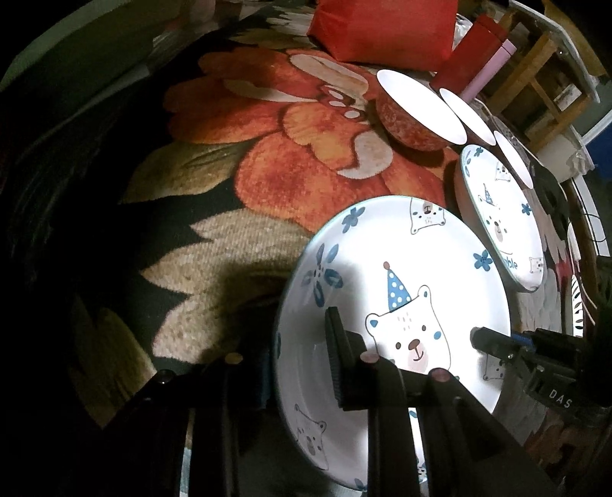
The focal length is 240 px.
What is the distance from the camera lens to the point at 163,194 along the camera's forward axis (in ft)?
0.445

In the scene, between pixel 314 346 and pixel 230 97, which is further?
pixel 230 97

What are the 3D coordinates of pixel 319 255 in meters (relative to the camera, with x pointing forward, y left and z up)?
(0.119, -0.007, 0.000)

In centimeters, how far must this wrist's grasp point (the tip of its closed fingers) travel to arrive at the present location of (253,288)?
3.4

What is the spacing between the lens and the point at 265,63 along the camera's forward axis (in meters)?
0.216

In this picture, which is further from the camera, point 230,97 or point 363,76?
point 363,76

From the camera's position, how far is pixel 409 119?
0.525 feet

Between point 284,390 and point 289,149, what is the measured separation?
0.166m

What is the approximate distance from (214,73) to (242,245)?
20.9cm

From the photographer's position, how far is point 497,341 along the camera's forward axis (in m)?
0.124

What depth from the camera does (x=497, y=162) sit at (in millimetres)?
221

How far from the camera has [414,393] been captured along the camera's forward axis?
0.065m

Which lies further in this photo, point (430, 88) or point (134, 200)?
point (430, 88)

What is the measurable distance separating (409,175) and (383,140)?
0.152 ft

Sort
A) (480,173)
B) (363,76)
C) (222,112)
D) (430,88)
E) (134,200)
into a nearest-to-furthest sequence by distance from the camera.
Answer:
(134,200), (222,112), (480,173), (363,76), (430,88)

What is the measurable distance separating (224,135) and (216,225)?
0.081m

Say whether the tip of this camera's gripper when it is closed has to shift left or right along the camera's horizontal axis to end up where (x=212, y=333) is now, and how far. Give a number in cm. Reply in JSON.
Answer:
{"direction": "left", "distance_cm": 5.1}

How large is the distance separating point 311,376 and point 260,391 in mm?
50

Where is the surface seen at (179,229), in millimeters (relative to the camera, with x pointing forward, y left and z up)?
(132, 79, 16)

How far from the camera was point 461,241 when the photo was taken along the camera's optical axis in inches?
5.77

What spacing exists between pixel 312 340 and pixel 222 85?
24.4 centimetres

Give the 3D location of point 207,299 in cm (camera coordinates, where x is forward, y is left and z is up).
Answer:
(12.4, 5.5, -2.6)

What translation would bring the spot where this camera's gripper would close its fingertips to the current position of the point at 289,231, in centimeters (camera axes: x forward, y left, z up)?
(2.0, 1.0, 4.9)

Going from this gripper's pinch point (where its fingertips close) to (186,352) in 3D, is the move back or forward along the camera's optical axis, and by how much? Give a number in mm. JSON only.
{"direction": "back", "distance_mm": 20}

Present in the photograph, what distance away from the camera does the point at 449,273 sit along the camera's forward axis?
15.3 cm

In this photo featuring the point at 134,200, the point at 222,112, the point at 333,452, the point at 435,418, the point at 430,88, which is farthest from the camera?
the point at 430,88

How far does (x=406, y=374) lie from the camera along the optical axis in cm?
7.3
